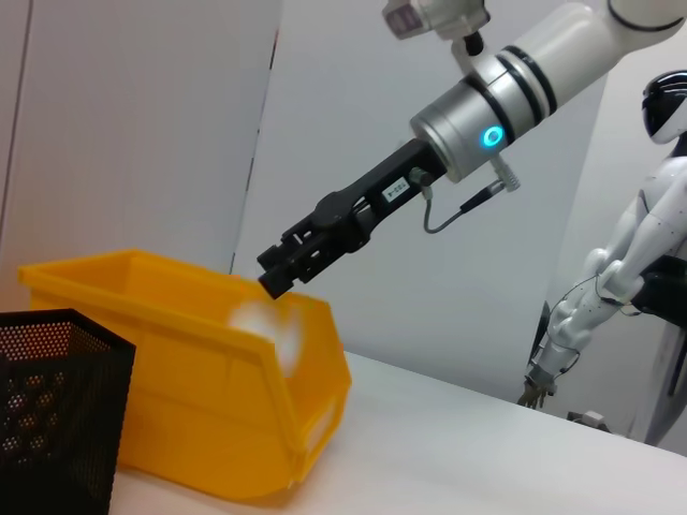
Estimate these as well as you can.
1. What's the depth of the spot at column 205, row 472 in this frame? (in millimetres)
436 mm
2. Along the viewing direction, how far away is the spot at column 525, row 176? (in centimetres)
78.7 cm
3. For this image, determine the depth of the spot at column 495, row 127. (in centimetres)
47.9 cm
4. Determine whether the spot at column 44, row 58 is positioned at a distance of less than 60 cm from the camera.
yes
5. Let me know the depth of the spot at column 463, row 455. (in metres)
0.592 m
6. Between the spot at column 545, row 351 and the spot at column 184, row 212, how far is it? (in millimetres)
1425 mm
